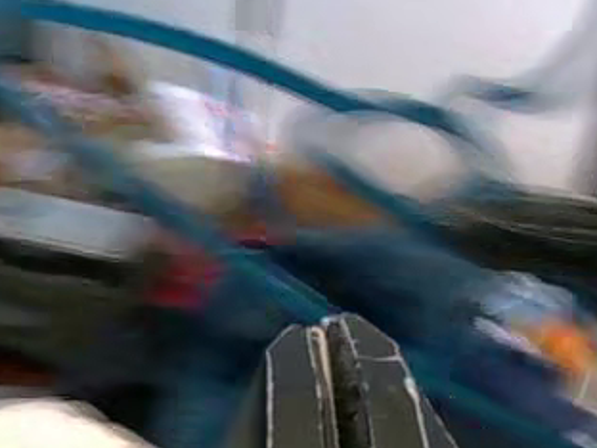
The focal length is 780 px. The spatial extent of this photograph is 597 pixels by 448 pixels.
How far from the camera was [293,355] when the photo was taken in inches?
3.85

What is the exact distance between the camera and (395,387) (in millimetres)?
90

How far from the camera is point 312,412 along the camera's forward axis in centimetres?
8.5

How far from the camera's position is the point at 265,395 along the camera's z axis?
8.8 cm
